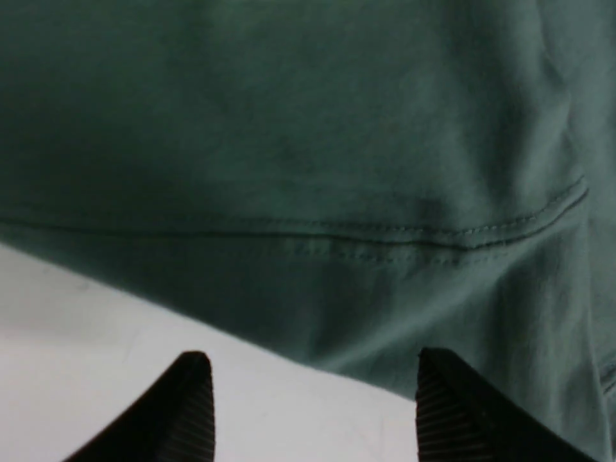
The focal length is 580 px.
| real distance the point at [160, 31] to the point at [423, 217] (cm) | 7 |
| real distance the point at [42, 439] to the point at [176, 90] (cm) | 10 |
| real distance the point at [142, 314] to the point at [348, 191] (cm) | 6 |
